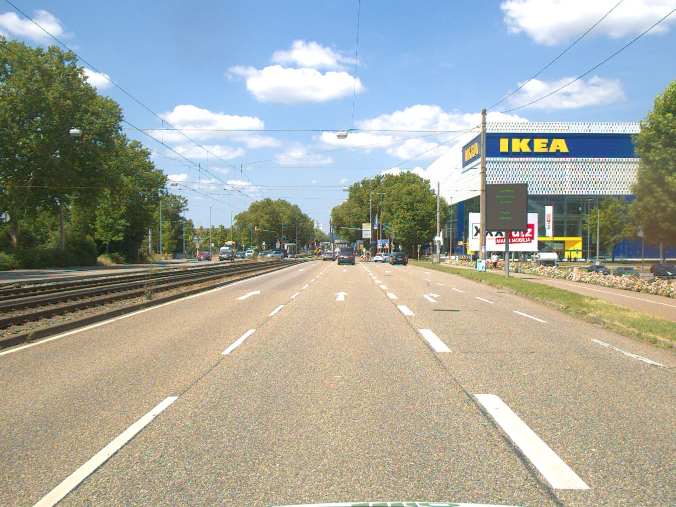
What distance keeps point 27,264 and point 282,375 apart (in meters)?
51.7

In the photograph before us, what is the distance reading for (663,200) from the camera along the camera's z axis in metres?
25.0

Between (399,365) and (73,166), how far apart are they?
56350mm

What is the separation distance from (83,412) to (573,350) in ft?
24.0

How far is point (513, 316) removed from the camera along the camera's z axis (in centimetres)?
1644

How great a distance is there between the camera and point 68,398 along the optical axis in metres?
7.07

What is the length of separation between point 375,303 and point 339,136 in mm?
24311

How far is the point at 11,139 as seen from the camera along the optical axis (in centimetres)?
5107

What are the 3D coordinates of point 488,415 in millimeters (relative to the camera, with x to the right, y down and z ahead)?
(1397, 1438, 6304)

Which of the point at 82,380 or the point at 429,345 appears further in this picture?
the point at 429,345

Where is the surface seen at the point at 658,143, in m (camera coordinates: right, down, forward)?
(12.28, -4.02, 25.64)

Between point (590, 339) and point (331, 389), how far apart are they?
6549 millimetres

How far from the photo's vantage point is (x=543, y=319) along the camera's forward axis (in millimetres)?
15618

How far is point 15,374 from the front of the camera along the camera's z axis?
27.7ft

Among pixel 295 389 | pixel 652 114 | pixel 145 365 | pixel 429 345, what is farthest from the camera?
pixel 652 114

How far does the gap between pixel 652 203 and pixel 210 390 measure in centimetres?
2267

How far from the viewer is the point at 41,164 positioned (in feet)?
179

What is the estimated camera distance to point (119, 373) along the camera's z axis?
8.42 m

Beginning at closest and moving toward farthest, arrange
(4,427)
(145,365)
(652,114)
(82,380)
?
1. (4,427)
2. (82,380)
3. (145,365)
4. (652,114)

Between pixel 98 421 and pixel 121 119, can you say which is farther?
pixel 121 119

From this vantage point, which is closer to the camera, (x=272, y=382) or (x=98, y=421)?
(x=98, y=421)

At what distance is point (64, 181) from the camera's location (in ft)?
188

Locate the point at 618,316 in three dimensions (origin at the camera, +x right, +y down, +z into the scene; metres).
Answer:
(6.37, 1.36, 15.24)
